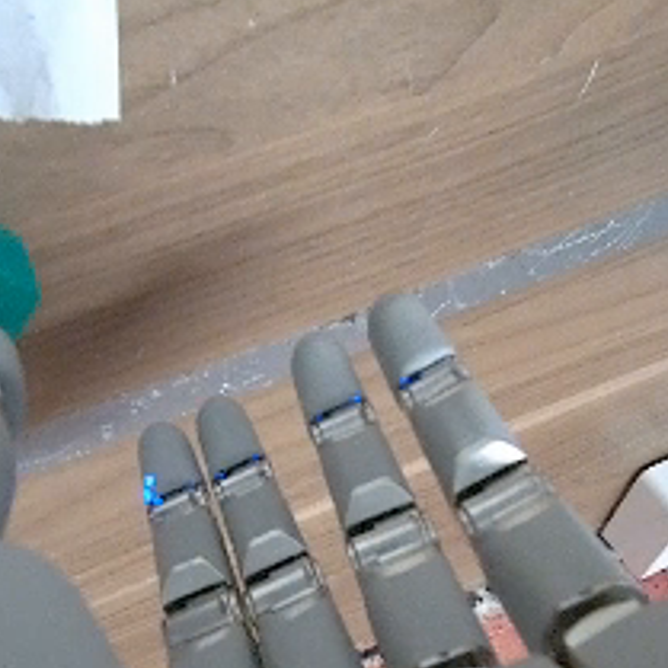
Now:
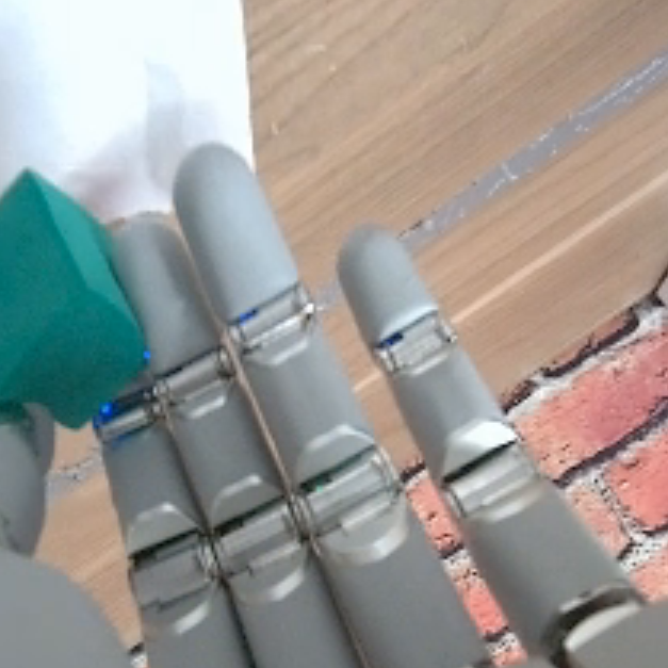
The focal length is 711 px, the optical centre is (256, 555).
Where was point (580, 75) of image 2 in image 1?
[535, 199]
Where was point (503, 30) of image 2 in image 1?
[455, 86]
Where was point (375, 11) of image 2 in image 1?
out of view
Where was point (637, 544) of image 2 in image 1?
out of view
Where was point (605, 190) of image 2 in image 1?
[555, 373]
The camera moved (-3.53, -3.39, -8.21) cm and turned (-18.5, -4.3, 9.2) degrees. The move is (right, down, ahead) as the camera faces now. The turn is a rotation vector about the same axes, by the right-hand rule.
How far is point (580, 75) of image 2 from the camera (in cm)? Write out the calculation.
Same point in image 1: (535, 199)
Lens distortion: small, but non-square pixels can throw off triangulation
Depth by eye ~ 27.6 cm
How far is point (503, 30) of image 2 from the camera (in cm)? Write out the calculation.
Same point in image 1: (455, 86)
Lens distortion: small, but non-square pixels can throw off triangulation
Depth by eye ~ 23.2 cm
